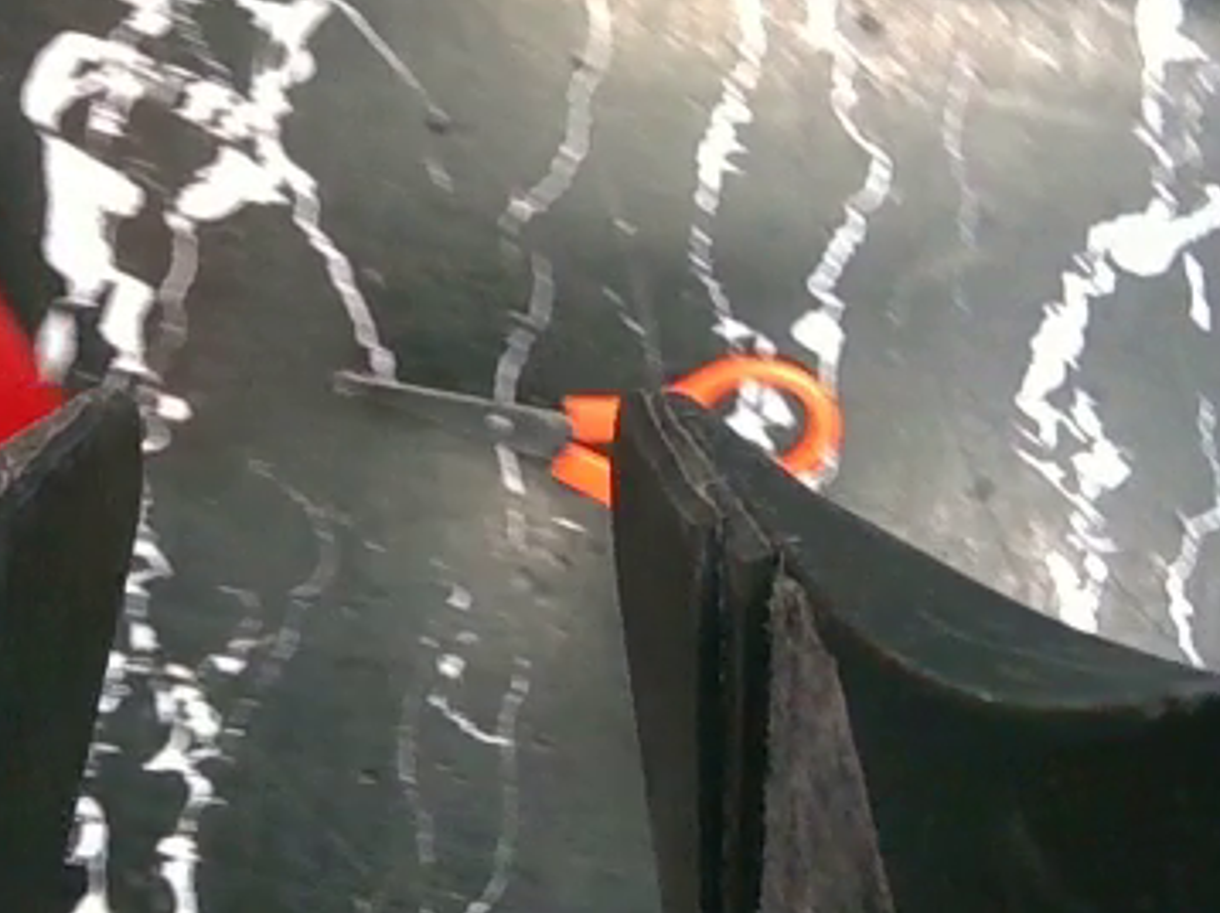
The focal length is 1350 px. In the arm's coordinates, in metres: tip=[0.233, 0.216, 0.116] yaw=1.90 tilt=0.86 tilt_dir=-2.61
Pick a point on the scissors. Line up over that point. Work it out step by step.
Scissors: at (574, 437)
Spot straight below the gripper: (514, 331)
Error right in the image ≈ 0.012 m
Error up in the image ≈ -0.019 m
Image right, in the arm's axes = (cos(yaw), sin(yaw)) = (cos(1.90), sin(1.90)) = (-0.323, 0.946)
Image up, in the arm's axes = (-sin(yaw), cos(yaw)) = (-0.946, -0.323)
Move = error right × image right + error up × image up = 0.012 × (-0.323, 0.946) + (-0.019) × (-0.946, -0.323) = (0.014, 0.017) m
New position = tip + move = (0.233, 0.216) + (0.014, 0.017) = (0.247, 0.233) m
Distance to move = √(0.014² + 0.017²) = 0.022 m
Already lined up (within 0.02 m)? 0.022 ≥ 0.02, so no
